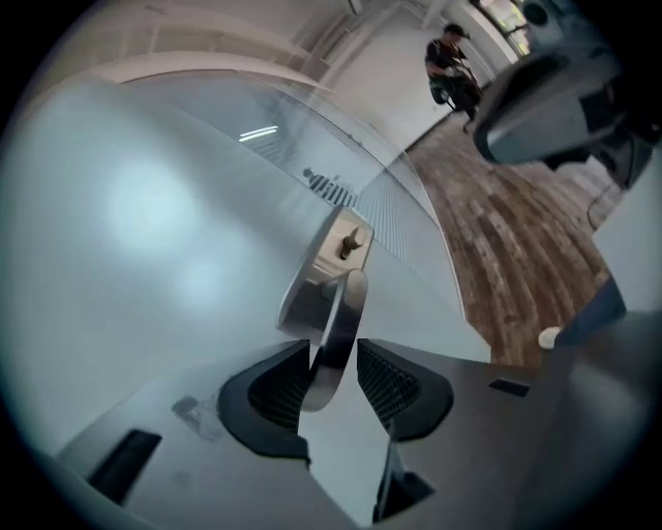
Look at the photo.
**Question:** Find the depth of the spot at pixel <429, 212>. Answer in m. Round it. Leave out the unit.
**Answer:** 1.24

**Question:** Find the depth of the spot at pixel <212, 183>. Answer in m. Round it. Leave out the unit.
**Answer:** 0.27

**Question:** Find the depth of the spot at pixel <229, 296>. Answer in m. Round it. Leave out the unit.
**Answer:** 0.22

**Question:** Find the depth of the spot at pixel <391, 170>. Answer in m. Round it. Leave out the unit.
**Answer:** 1.22

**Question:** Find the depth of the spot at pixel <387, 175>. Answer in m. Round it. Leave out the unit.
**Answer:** 1.06

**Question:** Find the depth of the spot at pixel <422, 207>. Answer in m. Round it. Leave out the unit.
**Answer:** 1.18

